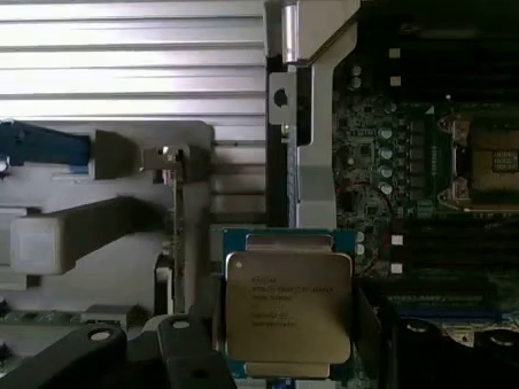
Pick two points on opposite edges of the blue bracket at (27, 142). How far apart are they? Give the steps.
Physical span ≈ 2.0 cm
Edge pixels: (26, 161), (29, 124)
Span in the image = sqrt((29 - 26)^2 + (161 - 124)^2) = 37 px
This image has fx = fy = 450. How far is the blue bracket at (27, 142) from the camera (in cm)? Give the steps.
Depth = focal length * physical span / span in the image = 450 * 2.0 / 37 = 24.3 cm
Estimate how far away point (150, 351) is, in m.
0.10
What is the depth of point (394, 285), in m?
0.34
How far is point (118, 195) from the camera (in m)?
0.36
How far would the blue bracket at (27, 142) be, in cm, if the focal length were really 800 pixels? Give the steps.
Depth = focal length * physical span / span in the image = 800 * 2.0 / 37 = 43.2 cm
